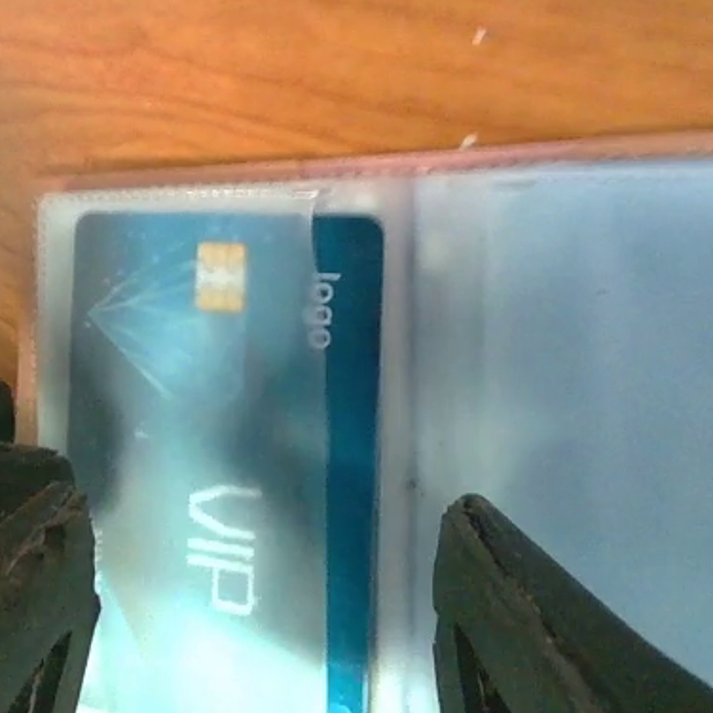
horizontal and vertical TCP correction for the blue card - 0.7 cm left, then 0.6 cm up.
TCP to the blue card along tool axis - 3.0 cm.
